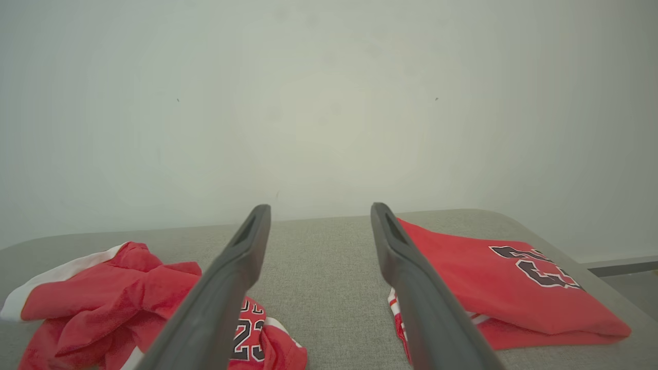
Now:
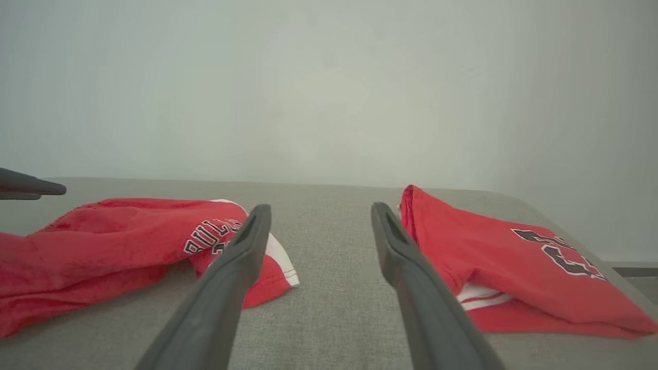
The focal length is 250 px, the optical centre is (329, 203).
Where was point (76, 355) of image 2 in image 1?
out of view
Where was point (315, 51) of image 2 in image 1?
[293, 97]
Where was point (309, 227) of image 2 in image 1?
[298, 266]
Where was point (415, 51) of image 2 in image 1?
[383, 88]
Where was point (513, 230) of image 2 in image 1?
[490, 247]
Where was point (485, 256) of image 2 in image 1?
[460, 279]
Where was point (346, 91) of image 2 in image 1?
[325, 130]
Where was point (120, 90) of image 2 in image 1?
[114, 148]
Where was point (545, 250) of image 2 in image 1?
[519, 265]
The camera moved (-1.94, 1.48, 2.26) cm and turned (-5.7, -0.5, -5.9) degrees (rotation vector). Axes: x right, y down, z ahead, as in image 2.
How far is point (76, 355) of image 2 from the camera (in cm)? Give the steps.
In image 1: out of view, so can't triangulate
Depth by eye ≈ 17.8 cm
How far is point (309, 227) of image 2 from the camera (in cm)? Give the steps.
In image 1: (298, 266)
Lens distortion: small
With the camera's turn undone = (298, 266) rotated by (5.7, 0.5, 5.9) degrees = (296, 237)
Parallax in x = 296 - 309 = -13 px
Pixels from centre = 296 - 329 = -33 px
Depth = (focal length × move right - pixels from centre × move ahead) / parallax = (250 × (-1.94) - (-33) × 2.26) / (-13) = (-485 - (-74.58)) / (-13) = -410.42 / (-13) = 31.6 cm
